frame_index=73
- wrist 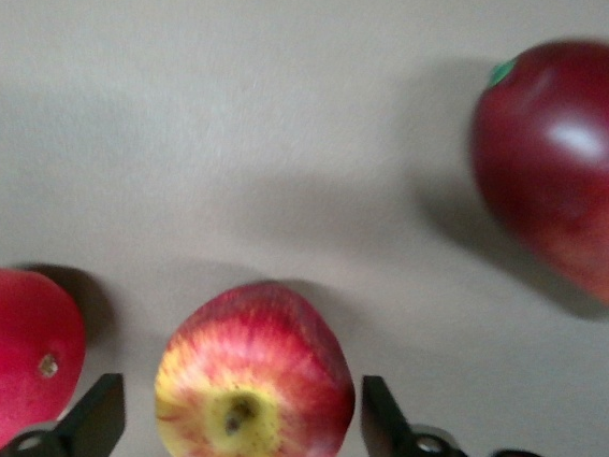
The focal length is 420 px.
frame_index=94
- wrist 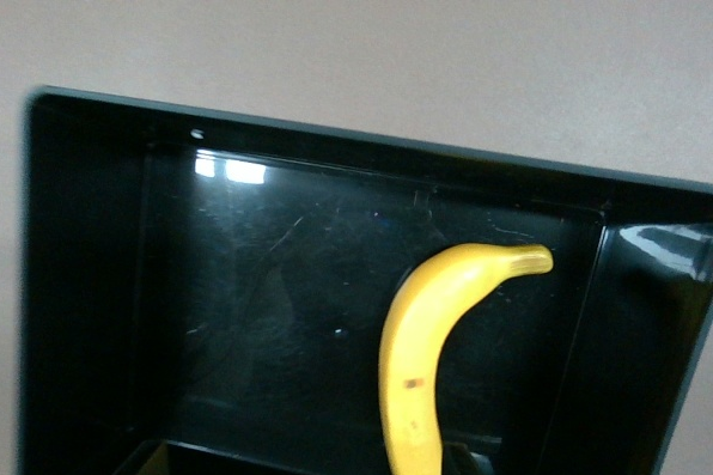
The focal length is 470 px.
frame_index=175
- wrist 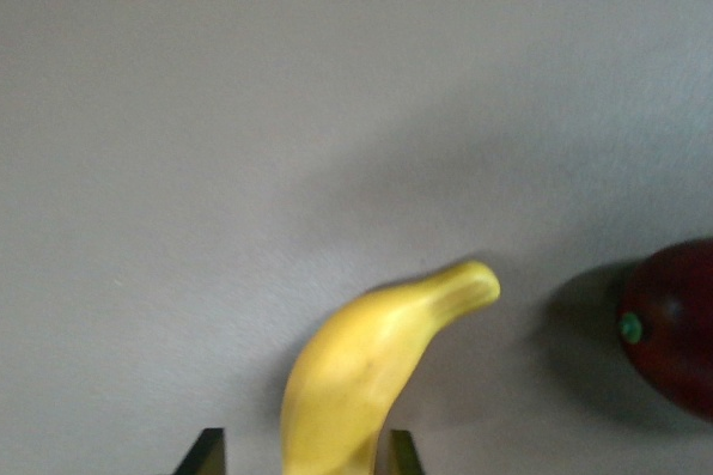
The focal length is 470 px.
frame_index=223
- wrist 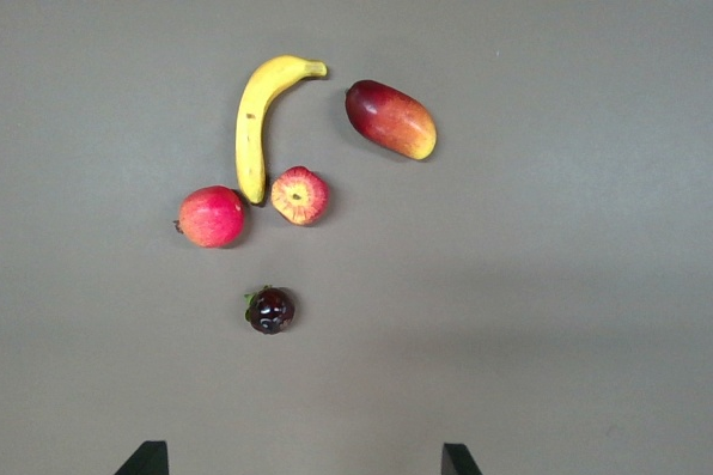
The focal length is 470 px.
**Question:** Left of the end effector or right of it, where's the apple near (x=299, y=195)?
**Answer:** left

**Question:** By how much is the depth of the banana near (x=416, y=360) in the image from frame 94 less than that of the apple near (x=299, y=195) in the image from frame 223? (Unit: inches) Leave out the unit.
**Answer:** 10.9

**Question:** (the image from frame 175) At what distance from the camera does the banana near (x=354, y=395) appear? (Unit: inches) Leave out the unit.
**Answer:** 6.1

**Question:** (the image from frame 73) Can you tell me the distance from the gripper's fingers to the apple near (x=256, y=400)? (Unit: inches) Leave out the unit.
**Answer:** 1.5

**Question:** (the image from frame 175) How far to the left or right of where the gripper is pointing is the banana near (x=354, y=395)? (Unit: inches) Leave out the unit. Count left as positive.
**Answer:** -0.7

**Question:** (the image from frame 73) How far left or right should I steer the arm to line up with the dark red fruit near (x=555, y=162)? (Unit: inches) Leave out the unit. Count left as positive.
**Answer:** -3.7

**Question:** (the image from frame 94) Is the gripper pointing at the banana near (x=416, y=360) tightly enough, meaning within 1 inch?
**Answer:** No

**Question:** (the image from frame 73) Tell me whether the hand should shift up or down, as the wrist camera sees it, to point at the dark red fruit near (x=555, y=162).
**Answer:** up

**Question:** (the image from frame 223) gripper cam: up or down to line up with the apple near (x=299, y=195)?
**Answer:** up

